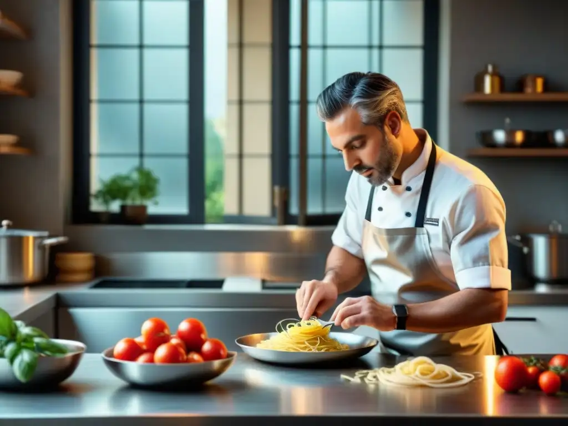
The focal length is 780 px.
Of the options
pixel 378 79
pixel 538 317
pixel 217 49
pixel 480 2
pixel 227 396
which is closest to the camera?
pixel 227 396

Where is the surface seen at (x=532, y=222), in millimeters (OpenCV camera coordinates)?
(1412, 52, 4414)

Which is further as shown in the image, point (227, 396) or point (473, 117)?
point (473, 117)

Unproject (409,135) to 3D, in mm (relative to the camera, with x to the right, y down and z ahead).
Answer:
(401, -250, 2496)

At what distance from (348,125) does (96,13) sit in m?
2.81

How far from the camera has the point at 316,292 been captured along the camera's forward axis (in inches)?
89.7

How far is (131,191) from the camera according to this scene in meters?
4.54

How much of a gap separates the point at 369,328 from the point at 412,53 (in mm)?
1908

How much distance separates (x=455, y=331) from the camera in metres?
2.51

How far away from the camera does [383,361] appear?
2.14 m

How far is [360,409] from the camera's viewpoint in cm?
167

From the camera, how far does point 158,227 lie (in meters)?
4.48

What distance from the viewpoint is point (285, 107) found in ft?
14.4

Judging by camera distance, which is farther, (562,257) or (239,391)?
(562,257)

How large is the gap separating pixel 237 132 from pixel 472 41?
4.72 feet

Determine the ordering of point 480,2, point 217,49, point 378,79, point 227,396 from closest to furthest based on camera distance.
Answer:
point 227,396, point 378,79, point 480,2, point 217,49

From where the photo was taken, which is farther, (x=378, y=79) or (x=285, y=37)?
(x=285, y=37)

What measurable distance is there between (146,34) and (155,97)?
376 millimetres

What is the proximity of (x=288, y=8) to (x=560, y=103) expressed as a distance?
1617mm

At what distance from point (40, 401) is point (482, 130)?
3211mm

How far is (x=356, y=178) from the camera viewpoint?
2791 mm

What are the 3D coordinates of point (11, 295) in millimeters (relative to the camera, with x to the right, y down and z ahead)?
(-1241, 378, 3547)

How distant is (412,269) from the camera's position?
2555mm
